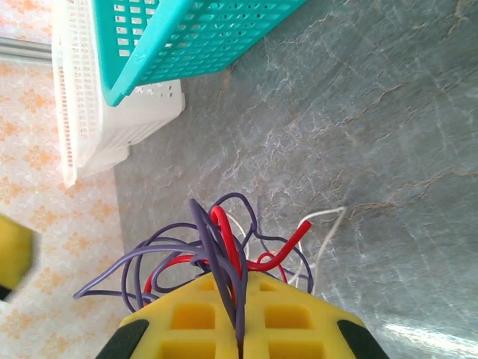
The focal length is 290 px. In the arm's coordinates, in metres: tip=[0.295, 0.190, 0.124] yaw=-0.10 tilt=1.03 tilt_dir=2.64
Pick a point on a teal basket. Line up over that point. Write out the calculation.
Teal basket: pixel (153, 41)
Spot straight below the gripper: (414, 231)
Offset right in the picture ≈ -0.079 m
Offset up in the picture ≈ 0.097 m
Picture right, in the arm's axes = (cos(yaw), sin(yaw)) = (cos(-0.10), sin(-0.10)) = (0.995, -0.100)
Picture up, in the arm's axes = (-sin(yaw), cos(yaw)) = (0.100, 0.995)
Move = offset right × picture right + offset up × picture up = -0.079 × (0.995, -0.100) + 0.097 × (0.100, 0.995) = (-0.069, 0.104) m
New position = tip + move = (0.295, 0.190) + (-0.069, 0.104) = (0.226, 0.294) m
Distance to move = √((-0.069)² + 0.104²) = 0.125 m
Already lined up (within 0.02 m)? 0.125 ≥ 0.02, so no
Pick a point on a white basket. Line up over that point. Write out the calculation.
White basket: pixel (97, 132)
Spot straight below the gripper: (414, 231)
Offset right in the picture ≈ -0.245 m
Offset up in the picture ≈ 0.056 m
Picture right, in the arm's axes = (cos(yaw), sin(yaw)) = (cos(-0.10), sin(-0.10)) = (0.995, -0.100)
Picture up, in the arm's axes = (-sin(yaw), cos(yaw)) = (0.100, 0.995)
Move = offset right × picture right + offset up × picture up = -0.245 × (0.995, -0.100) + 0.056 × (0.100, 0.995) = (-0.238, 0.080) m
New position = tip + move = (0.295, 0.190) + (-0.238, 0.080) = (0.057, 0.270) m
Distance to move = √((-0.238)² + 0.080²) = 0.251 m
Already lined up (within 0.02 m)? 0.251 ≥ 0.02, so no
